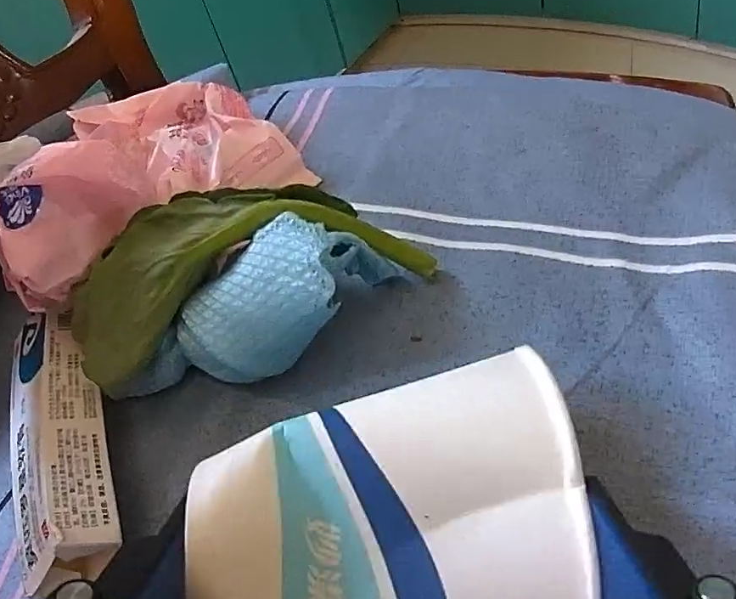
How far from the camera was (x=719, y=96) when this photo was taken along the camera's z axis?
0.226m

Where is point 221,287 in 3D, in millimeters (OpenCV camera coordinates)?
(-43, -4, 149)

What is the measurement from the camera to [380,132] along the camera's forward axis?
24.4cm

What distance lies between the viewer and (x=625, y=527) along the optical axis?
0.268ft

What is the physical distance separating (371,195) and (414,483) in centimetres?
14.7

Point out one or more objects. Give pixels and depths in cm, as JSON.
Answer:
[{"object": "cloth", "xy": [619, 180], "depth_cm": 18.4}, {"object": "green leaf", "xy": [186, 274], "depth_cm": 15.2}, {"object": "printed white wrapper", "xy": [63, 460], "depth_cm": 13.9}, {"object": "pink plastic bag", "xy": [143, 180], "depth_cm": 18.8}, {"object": "light blue rag", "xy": [262, 324], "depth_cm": 14.4}]

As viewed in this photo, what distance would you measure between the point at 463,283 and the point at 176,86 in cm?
20.0

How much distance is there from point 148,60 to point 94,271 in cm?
25.5

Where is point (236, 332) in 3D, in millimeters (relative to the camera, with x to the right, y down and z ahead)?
(-38, 9, 146)

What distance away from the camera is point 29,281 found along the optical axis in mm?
156

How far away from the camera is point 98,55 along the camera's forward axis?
301 millimetres

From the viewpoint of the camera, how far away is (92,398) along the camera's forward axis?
0.162 metres

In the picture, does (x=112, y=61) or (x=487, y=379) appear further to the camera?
(x=112, y=61)

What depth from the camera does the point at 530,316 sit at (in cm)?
16.0

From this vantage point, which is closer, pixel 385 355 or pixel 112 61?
pixel 385 355

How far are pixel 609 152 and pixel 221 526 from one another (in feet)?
0.640

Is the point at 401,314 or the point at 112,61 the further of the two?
the point at 112,61

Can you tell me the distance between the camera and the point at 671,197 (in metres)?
0.170
